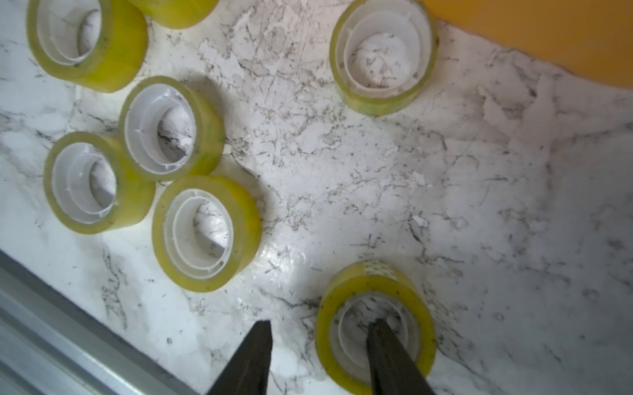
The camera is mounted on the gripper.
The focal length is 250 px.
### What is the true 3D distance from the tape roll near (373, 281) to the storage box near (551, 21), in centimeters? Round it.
12 centimeters

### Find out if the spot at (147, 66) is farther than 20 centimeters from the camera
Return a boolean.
false

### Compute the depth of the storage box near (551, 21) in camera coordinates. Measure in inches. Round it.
4 inches

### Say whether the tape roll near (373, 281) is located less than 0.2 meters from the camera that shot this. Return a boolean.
true

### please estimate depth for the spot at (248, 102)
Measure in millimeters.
122 millimeters

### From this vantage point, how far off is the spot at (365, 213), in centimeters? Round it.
12 centimeters

